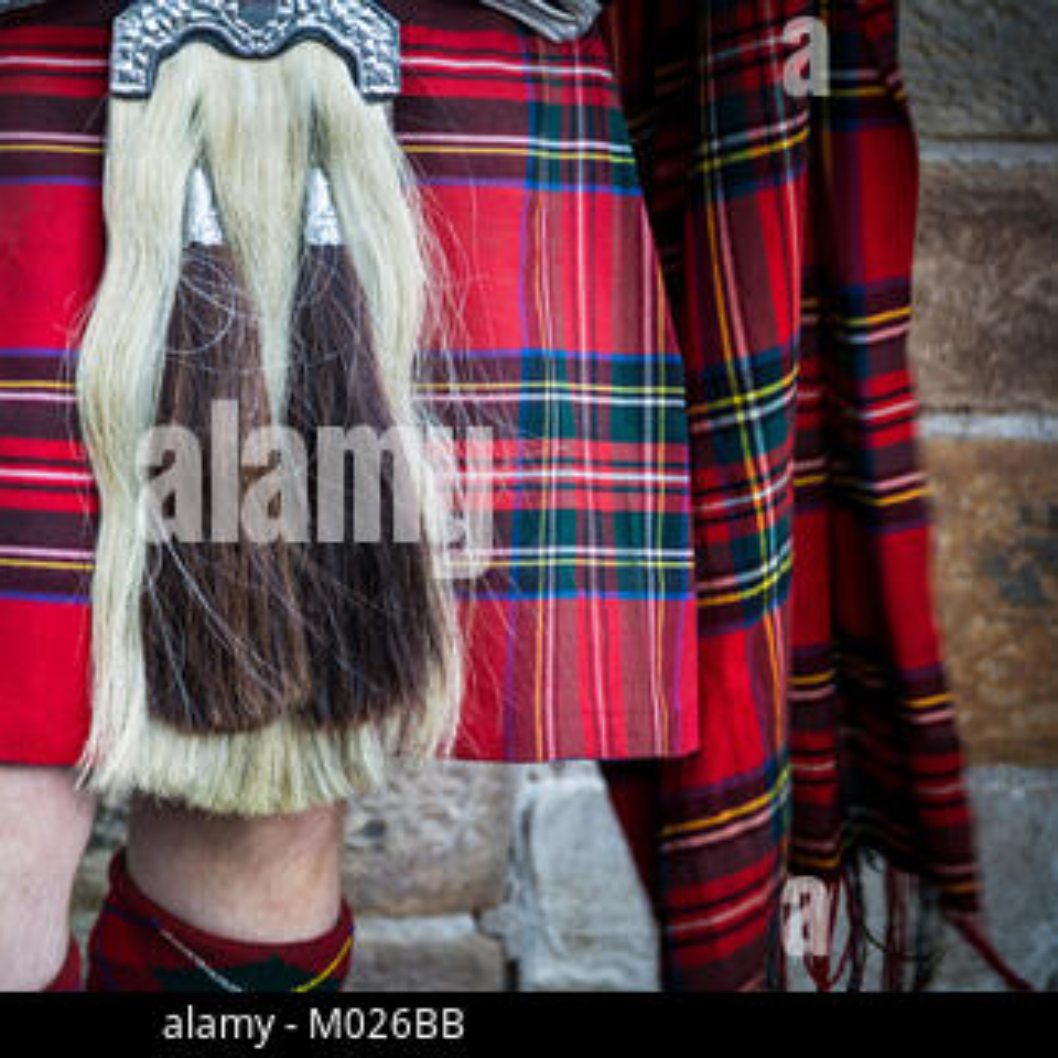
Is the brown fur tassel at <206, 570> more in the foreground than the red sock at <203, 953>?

yes

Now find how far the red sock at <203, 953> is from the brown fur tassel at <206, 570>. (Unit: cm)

21.9 cm

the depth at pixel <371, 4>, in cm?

66.2 cm

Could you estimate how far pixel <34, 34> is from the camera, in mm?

667 mm

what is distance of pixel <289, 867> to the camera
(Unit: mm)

786 mm

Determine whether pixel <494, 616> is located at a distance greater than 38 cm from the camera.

yes

